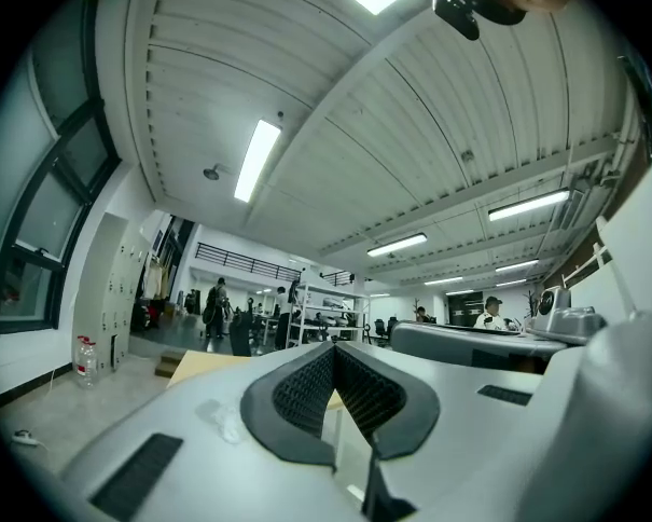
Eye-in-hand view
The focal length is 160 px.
1. I'm trying to figure out if the spot at (359, 285) or the spot at (268, 230) is closer to the camera. Which?
spot at (268, 230)
2. Say the depth of the spot at (191, 215). In m, please.
2.50
3. What distance is the spot at (229, 195) from the camera at, in m?
2.29
4. For this image, determine the depth of the spot at (273, 220). In m, please.
2.95
5. Range to the spot at (366, 186), in m?
1.94
6. what is distance of the spot at (358, 120) to the camera
In m, please.
1.18
